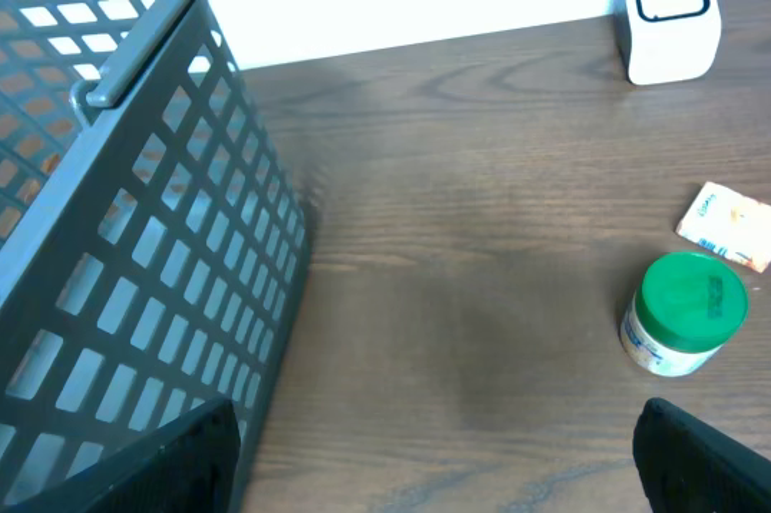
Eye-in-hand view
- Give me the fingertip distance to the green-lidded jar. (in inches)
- 10.5 inches
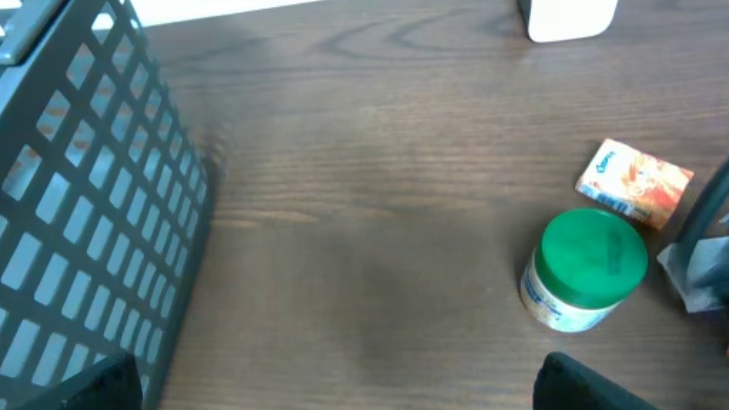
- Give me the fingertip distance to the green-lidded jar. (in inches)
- 10.6 inches
